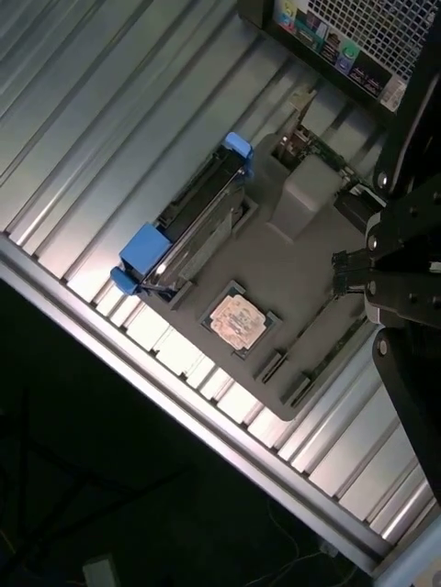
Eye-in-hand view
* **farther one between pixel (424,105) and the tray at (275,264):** The tray at (275,264).
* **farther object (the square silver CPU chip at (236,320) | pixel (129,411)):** Pixel (129,411).
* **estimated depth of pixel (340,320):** 36.0 cm.
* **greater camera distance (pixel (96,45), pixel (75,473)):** Pixel (75,473).
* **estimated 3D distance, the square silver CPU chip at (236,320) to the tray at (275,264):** 6.9 cm.
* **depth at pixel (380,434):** 36.8 cm.
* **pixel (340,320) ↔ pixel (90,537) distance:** 129.8 cm.
